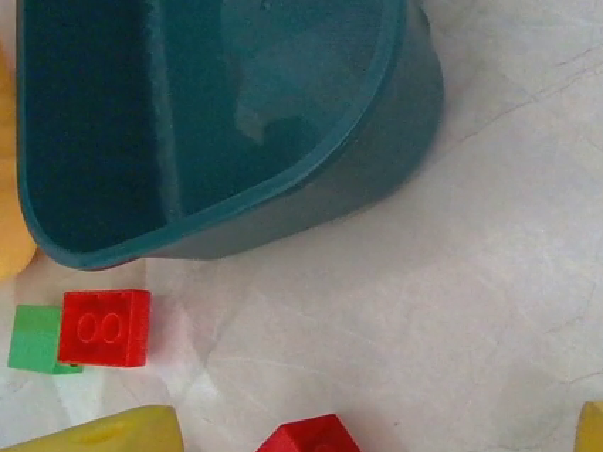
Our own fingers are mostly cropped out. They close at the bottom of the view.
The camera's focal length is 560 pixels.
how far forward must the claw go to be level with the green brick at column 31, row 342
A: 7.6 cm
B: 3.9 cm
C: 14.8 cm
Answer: C
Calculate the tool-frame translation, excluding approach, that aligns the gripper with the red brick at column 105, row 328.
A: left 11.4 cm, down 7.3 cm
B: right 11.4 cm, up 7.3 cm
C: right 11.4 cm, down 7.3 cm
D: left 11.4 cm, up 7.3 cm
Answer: A
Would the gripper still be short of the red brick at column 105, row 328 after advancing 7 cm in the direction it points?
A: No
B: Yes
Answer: B
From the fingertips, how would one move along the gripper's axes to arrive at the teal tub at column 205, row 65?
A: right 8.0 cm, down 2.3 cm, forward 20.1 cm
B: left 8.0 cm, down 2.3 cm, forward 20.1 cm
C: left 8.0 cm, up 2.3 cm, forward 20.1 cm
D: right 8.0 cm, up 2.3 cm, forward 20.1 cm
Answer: C
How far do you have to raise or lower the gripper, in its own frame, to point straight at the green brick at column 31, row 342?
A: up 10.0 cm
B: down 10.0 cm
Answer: B
